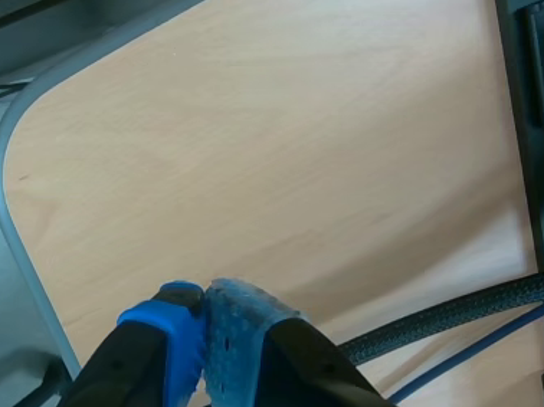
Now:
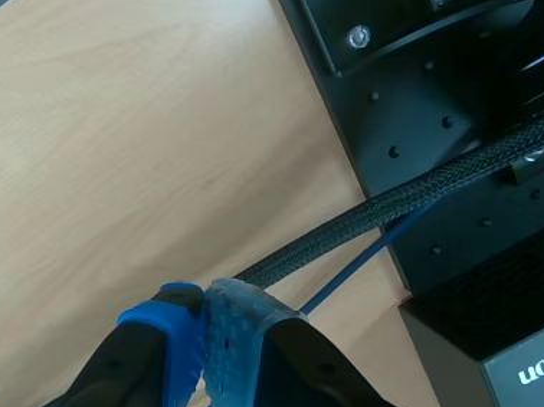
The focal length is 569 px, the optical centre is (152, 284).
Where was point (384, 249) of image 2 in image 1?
[543, 318]
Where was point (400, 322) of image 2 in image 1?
[540, 390]
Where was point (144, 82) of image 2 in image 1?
[340, 102]
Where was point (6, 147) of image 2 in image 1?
[181, 146]
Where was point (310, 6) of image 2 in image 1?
[541, 51]
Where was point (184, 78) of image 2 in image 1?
[383, 105]
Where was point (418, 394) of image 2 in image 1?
out of view
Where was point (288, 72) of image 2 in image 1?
[491, 116]
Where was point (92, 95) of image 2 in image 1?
[283, 107]
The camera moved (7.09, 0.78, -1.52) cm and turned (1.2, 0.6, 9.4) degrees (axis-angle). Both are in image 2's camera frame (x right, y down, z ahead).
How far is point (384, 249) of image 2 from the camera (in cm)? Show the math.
Match in image 1: (543, 318)
Lens distortion: small
Without the rotation = (543, 318) rotated by (-1.2, -0.6, -9.4) degrees = (536, 266)
Parallax in x = 536 - 384 = 152 px
Pixels from centre = 536 - 152 = 384 px
Depth = (focal length × move right - pixels from centre × move ahead) / parallax = (569 × 7.09 - 384 × (-1.52)) / 152 = (4034.21 - (-583.68)) / 152 = 4617.89 / 152 = 30.4 cm
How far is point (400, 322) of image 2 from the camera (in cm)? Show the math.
Match in image 1: (540, 390)
Lens distortion: too large to triangulate
Depth by eye ≈ 31.4 cm
